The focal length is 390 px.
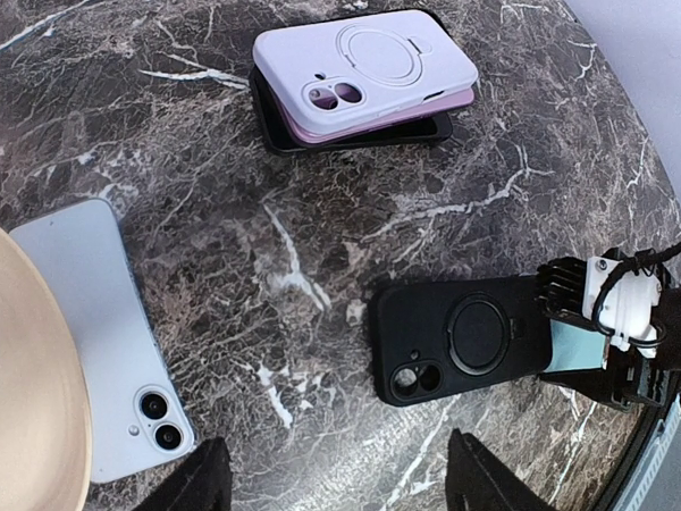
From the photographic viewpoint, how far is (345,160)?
25.1cm

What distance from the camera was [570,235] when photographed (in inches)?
13.07

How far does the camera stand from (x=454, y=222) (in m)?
0.276

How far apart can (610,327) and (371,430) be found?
15.5 cm

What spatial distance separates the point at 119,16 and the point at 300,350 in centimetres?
25.9

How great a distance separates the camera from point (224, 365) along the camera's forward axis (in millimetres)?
200

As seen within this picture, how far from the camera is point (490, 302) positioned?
0.856 feet

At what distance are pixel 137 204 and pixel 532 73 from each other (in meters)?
0.409

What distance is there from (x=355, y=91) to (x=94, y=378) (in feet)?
0.685

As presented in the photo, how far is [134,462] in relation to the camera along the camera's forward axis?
6.43 inches

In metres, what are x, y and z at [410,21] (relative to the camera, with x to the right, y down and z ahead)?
(0.051, -0.168, 0.243)

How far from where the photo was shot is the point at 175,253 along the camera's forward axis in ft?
0.657

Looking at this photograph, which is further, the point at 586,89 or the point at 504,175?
the point at 586,89

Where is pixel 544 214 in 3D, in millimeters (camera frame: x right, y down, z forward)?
(186, -37, 321)

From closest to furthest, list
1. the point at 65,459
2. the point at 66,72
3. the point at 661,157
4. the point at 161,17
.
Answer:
the point at 65,459
the point at 66,72
the point at 161,17
the point at 661,157

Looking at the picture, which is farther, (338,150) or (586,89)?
(586,89)

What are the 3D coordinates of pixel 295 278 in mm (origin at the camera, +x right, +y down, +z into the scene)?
(-26, 13, 224)

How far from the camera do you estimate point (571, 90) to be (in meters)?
0.396

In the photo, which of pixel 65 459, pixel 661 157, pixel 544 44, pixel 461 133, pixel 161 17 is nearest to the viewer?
pixel 65 459

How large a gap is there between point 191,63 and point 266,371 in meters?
0.200

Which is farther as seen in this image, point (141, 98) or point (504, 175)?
point (504, 175)

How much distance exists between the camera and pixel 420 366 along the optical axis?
23.5 centimetres

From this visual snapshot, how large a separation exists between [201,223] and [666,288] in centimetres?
29.2
